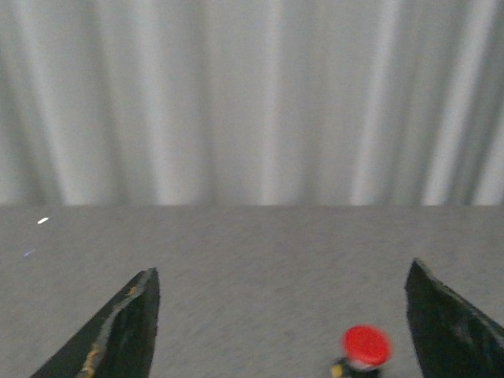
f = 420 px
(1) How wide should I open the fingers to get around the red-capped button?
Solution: The width across the red-capped button works out to 0.036 m.
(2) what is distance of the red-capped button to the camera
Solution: The depth of the red-capped button is 0.334 m.
